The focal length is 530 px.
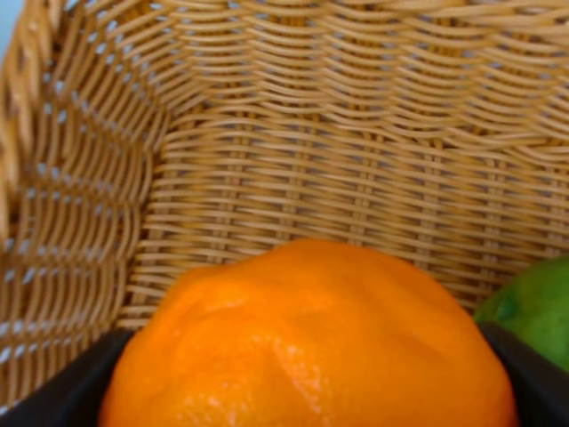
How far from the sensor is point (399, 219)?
210 mm

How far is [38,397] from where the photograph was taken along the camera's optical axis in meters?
0.093

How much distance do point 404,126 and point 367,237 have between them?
4.5cm

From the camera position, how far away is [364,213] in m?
0.210

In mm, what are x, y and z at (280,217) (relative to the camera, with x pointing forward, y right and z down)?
(211, -1, 0)

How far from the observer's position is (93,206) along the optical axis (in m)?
0.189

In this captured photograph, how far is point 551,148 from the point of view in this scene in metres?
0.203

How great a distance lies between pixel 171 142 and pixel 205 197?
0.027 m

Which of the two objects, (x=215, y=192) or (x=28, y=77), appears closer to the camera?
(x=28, y=77)

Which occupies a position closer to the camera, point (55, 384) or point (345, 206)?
point (55, 384)

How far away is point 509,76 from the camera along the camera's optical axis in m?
0.174

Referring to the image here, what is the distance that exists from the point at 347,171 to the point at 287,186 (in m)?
0.024

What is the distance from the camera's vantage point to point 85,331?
196 mm

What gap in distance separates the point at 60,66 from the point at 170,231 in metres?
0.076

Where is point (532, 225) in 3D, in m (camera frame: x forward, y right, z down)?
(0.207, 0.096, 0.003)

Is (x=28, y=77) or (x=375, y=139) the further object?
(x=375, y=139)

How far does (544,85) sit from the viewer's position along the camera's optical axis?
0.561ft
